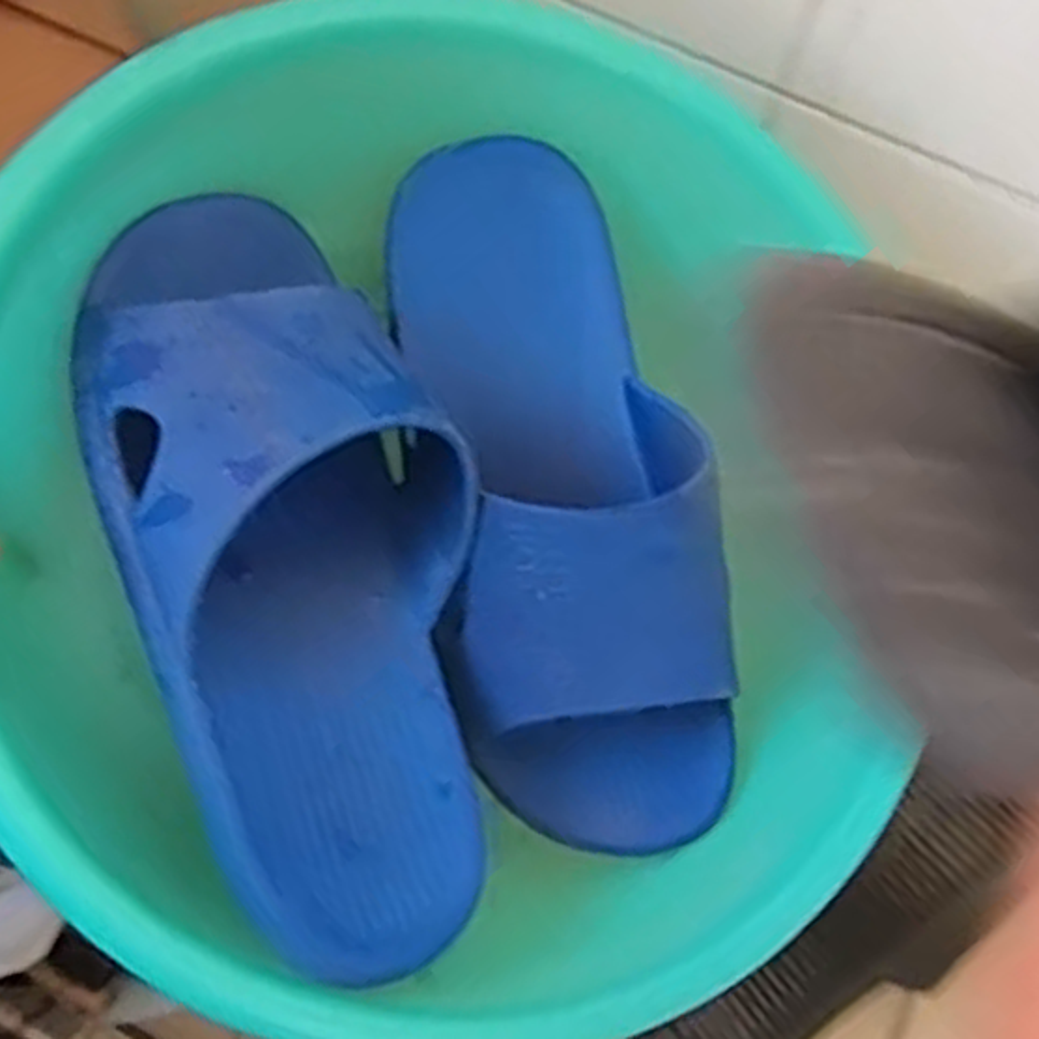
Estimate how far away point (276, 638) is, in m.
0.362
